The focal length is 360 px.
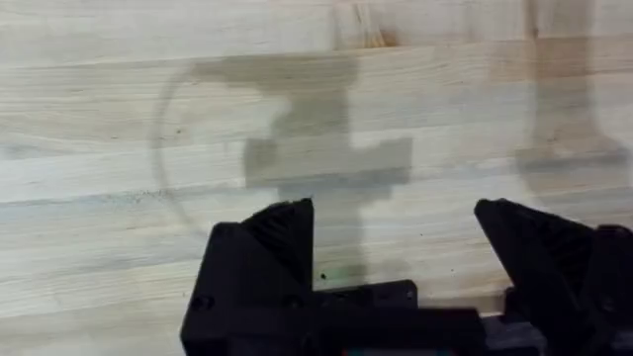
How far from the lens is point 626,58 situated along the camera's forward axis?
0.432 m

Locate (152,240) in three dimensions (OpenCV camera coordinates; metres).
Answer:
(-0.188, 0.069, 0.422)

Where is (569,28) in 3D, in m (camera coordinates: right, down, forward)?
(0.296, -0.178, 0.417)

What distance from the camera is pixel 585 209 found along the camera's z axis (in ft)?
1.554

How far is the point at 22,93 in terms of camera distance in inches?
14.66

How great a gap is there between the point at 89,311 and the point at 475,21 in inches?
22.18

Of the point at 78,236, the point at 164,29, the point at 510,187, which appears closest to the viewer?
the point at 164,29

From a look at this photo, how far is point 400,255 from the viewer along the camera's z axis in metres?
0.461

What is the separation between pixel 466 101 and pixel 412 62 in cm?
8.0

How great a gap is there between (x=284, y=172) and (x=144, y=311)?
24.4cm

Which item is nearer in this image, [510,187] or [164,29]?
[164,29]

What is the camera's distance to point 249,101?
1.306 ft

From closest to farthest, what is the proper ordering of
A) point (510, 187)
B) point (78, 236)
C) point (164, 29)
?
point (164, 29)
point (78, 236)
point (510, 187)

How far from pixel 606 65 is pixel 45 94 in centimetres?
63.6

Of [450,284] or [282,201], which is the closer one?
[282,201]

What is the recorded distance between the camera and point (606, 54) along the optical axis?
429 mm

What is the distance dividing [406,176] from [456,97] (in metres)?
0.109

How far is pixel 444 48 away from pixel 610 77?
21.5 cm

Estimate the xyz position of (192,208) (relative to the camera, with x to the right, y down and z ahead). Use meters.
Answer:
(-0.141, 0.031, 0.418)

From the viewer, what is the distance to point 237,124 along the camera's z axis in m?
0.402

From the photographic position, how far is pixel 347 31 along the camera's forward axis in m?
0.392

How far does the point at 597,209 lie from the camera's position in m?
0.476

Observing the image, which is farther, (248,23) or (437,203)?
(437,203)
